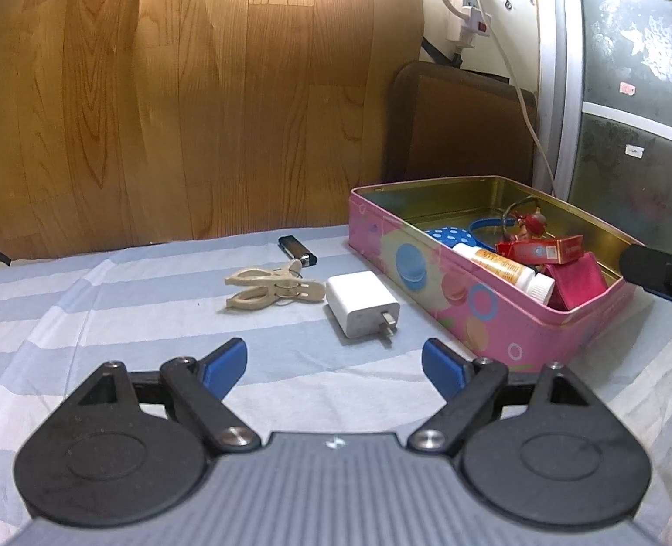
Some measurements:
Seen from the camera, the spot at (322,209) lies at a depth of 0.499 m.
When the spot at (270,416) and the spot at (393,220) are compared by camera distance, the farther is the spot at (393,220).
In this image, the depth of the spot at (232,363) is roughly 0.119 m.
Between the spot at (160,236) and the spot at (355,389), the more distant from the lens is the spot at (160,236).
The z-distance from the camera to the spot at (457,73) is 0.436 m.
